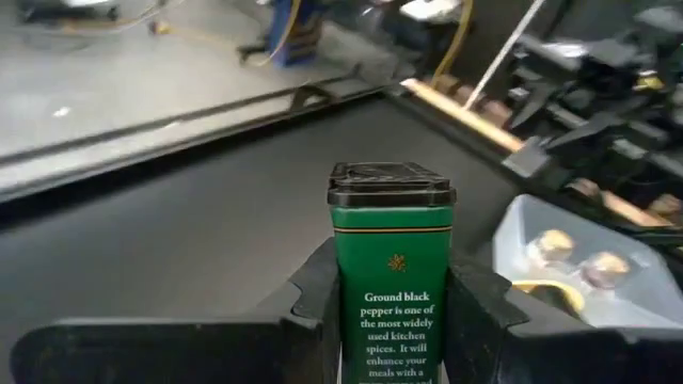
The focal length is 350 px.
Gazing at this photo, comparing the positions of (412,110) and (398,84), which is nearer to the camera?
(412,110)

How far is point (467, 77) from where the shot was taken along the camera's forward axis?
2.446m

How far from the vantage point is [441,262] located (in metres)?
0.081

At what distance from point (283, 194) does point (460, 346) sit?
370 millimetres

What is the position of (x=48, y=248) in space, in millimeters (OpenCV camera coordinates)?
(-259, 46, 299)

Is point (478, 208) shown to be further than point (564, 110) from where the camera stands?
Yes

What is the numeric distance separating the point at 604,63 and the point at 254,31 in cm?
348.8

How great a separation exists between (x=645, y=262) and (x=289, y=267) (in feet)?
1.475

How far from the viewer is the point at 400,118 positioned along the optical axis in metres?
0.680

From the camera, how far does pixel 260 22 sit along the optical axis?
357.3cm

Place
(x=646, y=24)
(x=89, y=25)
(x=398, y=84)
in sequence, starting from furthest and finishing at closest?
1. (x=89, y=25)
2. (x=398, y=84)
3. (x=646, y=24)

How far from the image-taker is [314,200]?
438mm

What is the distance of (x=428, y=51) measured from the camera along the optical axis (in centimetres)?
231.6

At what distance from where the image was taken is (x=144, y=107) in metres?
1.981

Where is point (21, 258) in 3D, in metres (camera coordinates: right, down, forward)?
(-0.270, 0.053, 0.286)

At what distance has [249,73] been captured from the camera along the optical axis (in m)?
2.652

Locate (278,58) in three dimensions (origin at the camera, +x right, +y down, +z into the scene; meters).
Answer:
(-0.563, -1.166, 2.916)

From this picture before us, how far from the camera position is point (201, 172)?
1.377 feet

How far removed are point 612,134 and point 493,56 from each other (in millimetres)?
2196

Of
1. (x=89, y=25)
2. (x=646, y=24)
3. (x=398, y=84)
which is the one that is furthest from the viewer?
(x=89, y=25)

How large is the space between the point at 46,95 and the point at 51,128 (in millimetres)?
311

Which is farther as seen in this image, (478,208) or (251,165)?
(478,208)

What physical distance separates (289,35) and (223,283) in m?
2.885
